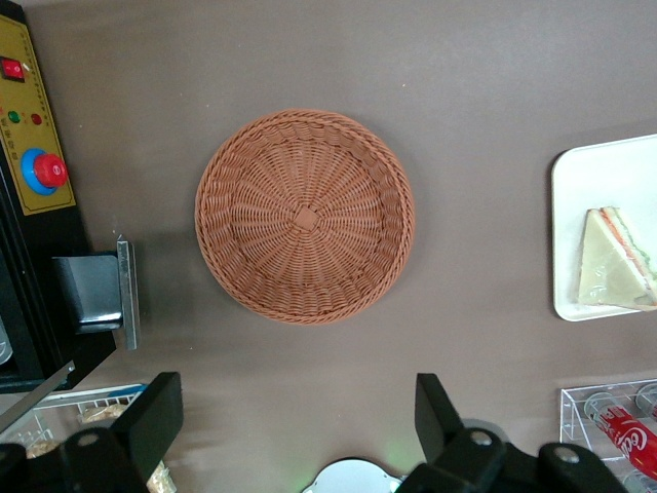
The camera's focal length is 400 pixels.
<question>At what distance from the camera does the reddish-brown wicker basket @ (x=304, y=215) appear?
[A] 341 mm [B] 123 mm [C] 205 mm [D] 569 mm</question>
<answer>D</answer>
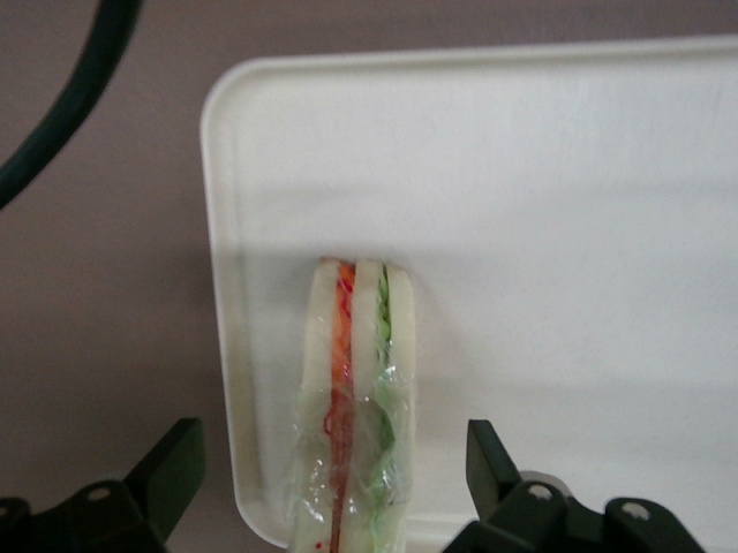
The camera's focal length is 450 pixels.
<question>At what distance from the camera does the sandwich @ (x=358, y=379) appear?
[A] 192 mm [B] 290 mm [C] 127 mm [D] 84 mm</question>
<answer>A</answer>
